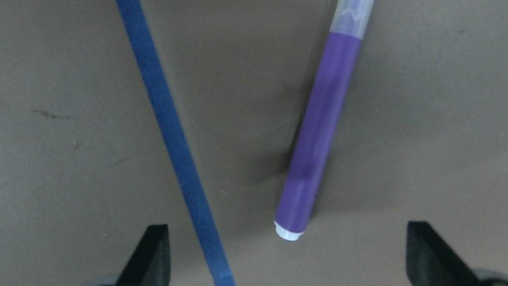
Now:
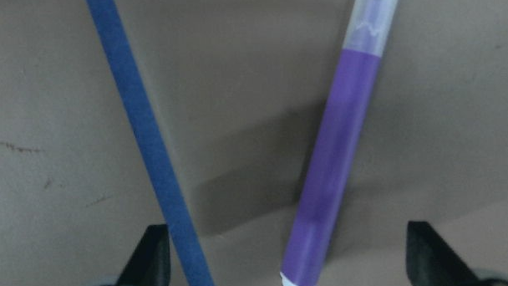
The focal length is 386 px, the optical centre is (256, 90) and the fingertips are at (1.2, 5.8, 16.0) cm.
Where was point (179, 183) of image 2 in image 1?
[189, 146]
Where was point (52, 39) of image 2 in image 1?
[81, 21]
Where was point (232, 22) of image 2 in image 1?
[237, 8]
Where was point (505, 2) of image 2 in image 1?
out of view
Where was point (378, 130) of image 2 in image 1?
[359, 102]
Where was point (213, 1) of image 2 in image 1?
out of view
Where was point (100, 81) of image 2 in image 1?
[123, 58]
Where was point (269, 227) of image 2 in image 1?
[265, 185]
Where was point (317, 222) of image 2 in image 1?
[306, 178]
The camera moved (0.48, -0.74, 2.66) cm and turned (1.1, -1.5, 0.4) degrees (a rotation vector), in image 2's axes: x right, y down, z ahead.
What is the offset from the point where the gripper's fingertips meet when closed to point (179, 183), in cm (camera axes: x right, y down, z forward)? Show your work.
In image 1: (189, 146)
Lens distortion: small
Without the rotation = (189, 146) rotated by (-1.1, 1.5, -0.4) degrees = (200, 154)
Parallax in y = 154 - 183 = -29 px
Pixels from centre = 154 - 90 = 64 px
Depth = (focal length × move down - pixels from centre × move ahead) / parallax = (386 × (-0.74) - 64 × 2.66) / (-29) = (-285.64 - 170.24) / (-29) = -455.88 / (-29) = 15.7 cm
Right of the camera = (x - centre x) × depth / focal length = (179 - 256) × 15.7 / 386 = -3.1 cm
Down from the camera = (y - centre y) × depth / focal length = (183 - 90) × 15.7 / 386 = 3.8 cm
From the fingertips = (right, down, depth) - fingertips = (-3.1, 3.8, 15.7) - (1.2, 5.8, 16.0) = (-4.3, -2.0, -0.3) cm
Would the fingertips close on that exact spot? no
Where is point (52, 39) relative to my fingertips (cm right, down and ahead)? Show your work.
In image 1: (81, 21)
Lens distortion: small
Without the rotation = (81, 21) rotated by (-1.1, 1.5, -0.4) degrees = (93, 31)
Parallax in x = 93 - 52 = 41 px
Pixels from centre = 93 - 256 = -163 px
Depth = (focal length × move right - pixels from centre × move ahead) / parallax = (386 × 0.48 - (-163) × 2.66) / 41 = (185.28 - (-433.58)) / 41 = 618.86 / 41 = 15.1 cm
Right of the camera = (x - centre x) × depth / focal length = (52 - 256) × 15.1 / 386 = -8.0 cm
Down from the camera = (y - centre y) × depth / focal length = (39 - 90) × 15.1 / 386 = -2.0 cm
From the fingertips = (right, down, depth) - fingertips = (-8.0, -2.0, 15.1) - (1.2, 5.8, 16.0) = (-9.2, -7.8, -0.9) cm
Would the fingertips close on that exact spot? no
